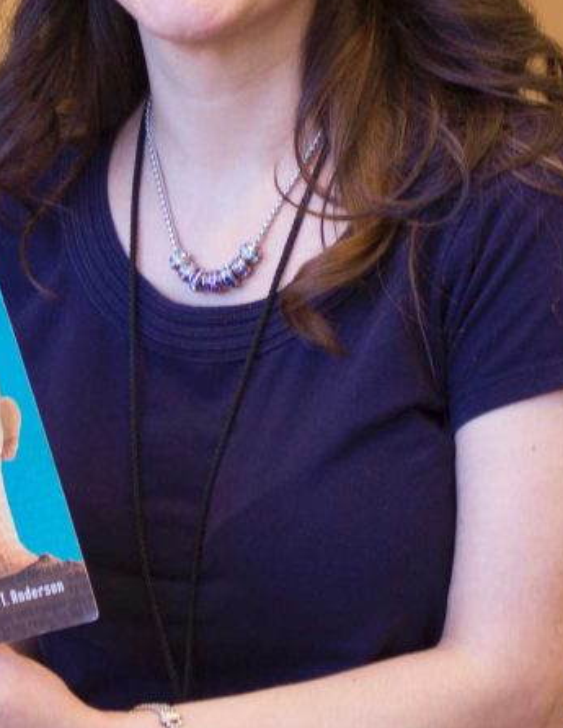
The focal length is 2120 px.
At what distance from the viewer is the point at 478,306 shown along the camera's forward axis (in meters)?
1.49

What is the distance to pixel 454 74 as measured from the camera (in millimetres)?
1603

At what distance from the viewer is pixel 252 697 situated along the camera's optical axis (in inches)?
56.7

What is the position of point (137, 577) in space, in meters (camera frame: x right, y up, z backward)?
(-0.11, -0.16, -1.59)

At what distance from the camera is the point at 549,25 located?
19.8 feet

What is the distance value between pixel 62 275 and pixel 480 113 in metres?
0.36

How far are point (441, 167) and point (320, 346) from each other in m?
0.16

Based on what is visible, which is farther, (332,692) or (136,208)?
(136,208)

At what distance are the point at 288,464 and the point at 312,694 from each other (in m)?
0.17

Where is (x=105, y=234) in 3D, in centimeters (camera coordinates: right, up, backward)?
(-14, 10, -170)

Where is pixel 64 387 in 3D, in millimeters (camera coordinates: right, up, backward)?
(-169, -18, -1648)

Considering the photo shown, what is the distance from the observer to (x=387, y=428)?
1505 millimetres

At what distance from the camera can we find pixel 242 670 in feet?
5.10

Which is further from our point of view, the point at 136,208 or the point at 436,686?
the point at 136,208

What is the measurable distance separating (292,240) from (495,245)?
0.18m

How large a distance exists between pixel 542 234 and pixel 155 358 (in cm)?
32

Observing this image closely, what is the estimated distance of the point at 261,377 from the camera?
1568mm

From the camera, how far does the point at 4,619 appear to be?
1.36 metres

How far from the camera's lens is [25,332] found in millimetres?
1710

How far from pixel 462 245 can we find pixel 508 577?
237 mm
